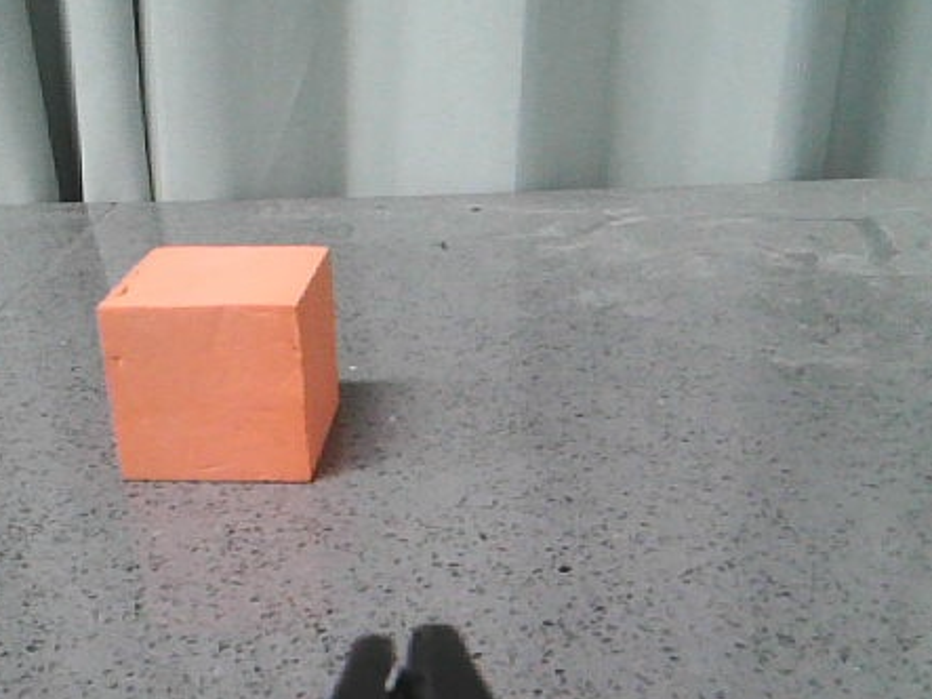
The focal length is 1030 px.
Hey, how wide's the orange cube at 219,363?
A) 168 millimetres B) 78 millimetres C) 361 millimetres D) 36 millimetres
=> B
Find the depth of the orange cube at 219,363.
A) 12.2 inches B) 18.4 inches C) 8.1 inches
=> A
